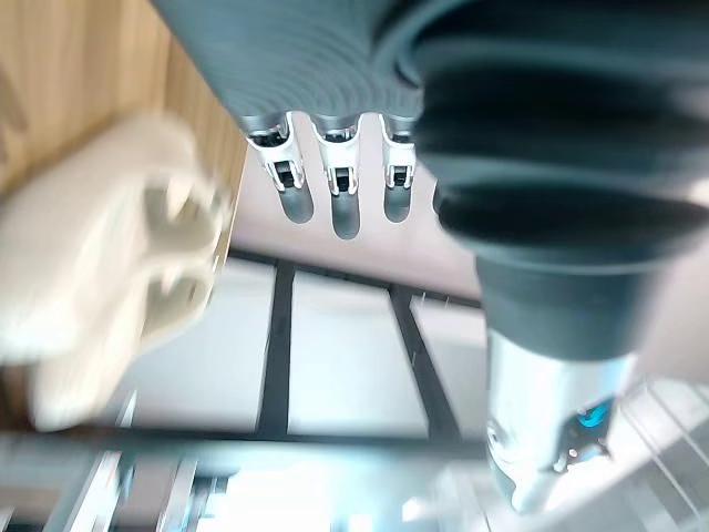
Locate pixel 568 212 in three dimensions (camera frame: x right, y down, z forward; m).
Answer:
(0.027, -0.008, 0.044)

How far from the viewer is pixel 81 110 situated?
179 millimetres

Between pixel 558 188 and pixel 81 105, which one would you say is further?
pixel 81 105

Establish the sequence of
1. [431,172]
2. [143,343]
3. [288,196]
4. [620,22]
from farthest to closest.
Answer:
[143,343]
[288,196]
[431,172]
[620,22]

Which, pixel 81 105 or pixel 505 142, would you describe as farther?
pixel 81 105

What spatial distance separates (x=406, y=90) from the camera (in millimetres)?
61

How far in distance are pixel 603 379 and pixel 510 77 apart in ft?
0.16

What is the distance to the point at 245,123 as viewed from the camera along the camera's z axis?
4.02 inches

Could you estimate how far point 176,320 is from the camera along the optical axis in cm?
28.6

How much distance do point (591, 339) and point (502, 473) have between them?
0.05 metres

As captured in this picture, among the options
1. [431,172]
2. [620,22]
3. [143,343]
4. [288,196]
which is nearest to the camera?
[620,22]

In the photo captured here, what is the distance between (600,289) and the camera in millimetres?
46

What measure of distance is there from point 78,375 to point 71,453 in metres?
0.05

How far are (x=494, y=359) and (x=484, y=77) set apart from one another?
2.05 inches

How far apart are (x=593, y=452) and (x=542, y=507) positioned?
3.5cm

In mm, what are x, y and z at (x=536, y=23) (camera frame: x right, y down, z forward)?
(20, -30, 40)

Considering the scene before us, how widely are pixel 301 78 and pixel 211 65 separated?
1.7 centimetres

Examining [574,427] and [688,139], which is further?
[574,427]

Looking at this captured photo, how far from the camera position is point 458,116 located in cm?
4.5

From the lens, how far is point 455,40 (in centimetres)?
4.0

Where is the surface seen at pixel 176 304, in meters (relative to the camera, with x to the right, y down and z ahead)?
(-0.165, 0.025, 0.291)

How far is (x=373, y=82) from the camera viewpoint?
0.202 feet

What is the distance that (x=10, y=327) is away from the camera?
135mm
